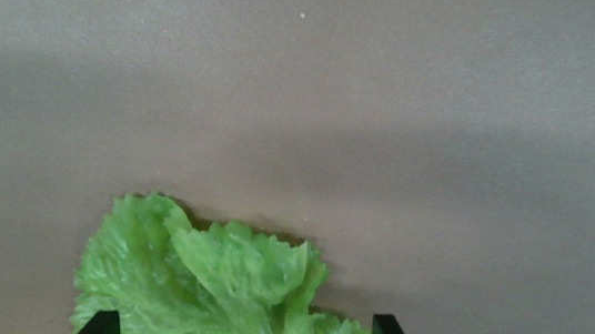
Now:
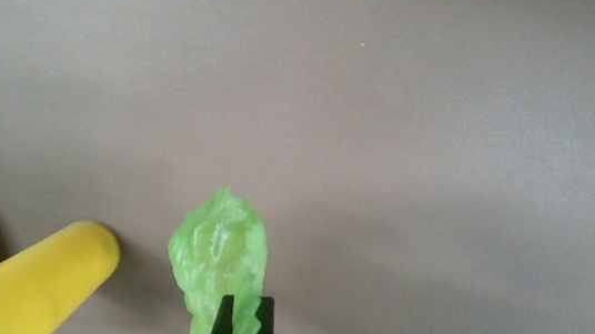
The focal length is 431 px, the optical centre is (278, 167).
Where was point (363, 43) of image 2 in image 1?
[308, 20]
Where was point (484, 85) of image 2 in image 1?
[503, 62]
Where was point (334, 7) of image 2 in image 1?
out of view
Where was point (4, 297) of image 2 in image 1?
out of view
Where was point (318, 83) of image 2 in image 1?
[247, 90]
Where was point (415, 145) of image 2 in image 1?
[407, 166]
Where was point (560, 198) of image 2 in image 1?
out of view
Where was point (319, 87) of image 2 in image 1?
[249, 95]
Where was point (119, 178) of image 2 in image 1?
out of view
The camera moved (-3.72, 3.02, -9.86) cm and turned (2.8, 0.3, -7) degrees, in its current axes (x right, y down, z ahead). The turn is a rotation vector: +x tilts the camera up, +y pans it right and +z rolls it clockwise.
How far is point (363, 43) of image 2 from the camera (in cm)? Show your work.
Match in image 1: (308, 20)
Lens distortion: small
With the camera's turn undone = (308, 20) rotated by (-2.8, -0.3, 7) degrees = (321, 48)
Shift in x = 321 - 363 = -42 px
Pixels from centre = 321 - 278 = 43 px
Depth = (focal length * move right - pixels from centre * move ahead) / shift = (431 * (-3.72) - 43 * (-9.86)) / (-42) = (-1603.32 - (-423.98)) / (-42) = -1179.34 / (-42) = 28.1 cm
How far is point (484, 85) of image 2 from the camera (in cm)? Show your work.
Match in image 1: (503, 62)
Lens distortion: small
With the camera's turn undone = (503, 62) rotated by (-2.8, -0.3, 7) degrees = (508, 112)
Shift in y = 112 - 85 = 27 px
Pixels from centre = 112 - 167 = -55 px
Depth = (focal length * move down - pixels from centre * move ahead) / shift = (431 * 3.02 - (-55) * (-9.86)) / 27 = (1301.62 - 542.3) / 27 = 759.32 / 27 = 28.1 cm
